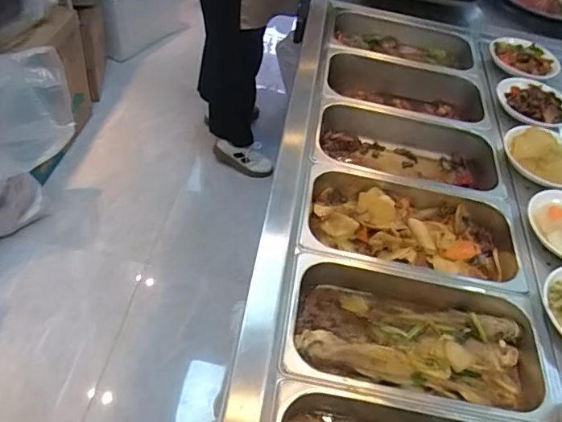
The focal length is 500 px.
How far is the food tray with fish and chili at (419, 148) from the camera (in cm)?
87.1
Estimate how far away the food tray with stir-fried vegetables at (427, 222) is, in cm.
74.0
